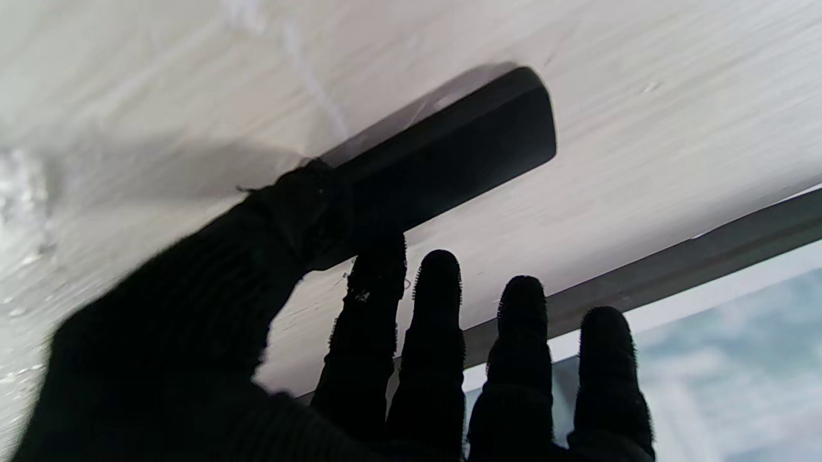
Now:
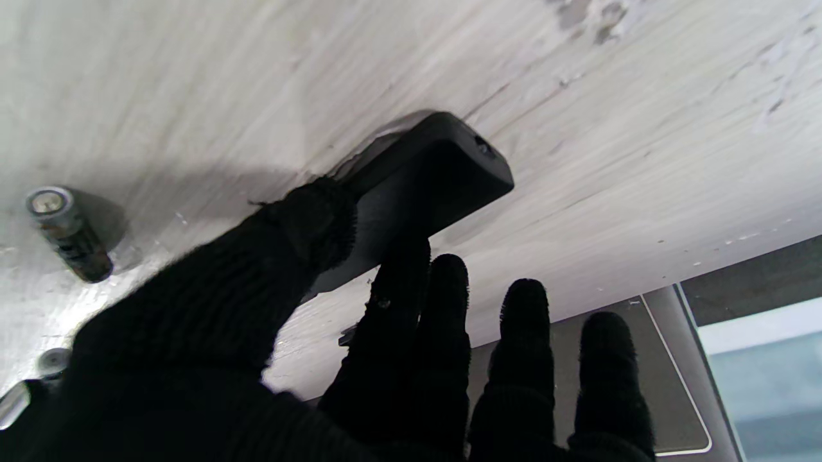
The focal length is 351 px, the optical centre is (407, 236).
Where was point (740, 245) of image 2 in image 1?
hidden
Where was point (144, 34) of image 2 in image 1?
out of view
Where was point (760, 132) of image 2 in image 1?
hidden
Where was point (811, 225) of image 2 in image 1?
[492, 309]
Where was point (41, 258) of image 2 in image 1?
out of view
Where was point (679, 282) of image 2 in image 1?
hidden
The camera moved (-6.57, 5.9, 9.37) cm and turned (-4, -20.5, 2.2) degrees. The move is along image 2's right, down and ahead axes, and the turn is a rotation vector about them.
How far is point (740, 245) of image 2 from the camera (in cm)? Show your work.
Same point in image 1: hidden, so can't triangulate
Depth by eye ≈ 26.8 cm
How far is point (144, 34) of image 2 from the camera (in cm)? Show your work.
Same point in image 1: out of view, so can't triangulate
Depth by eye ≈ 6.1 cm
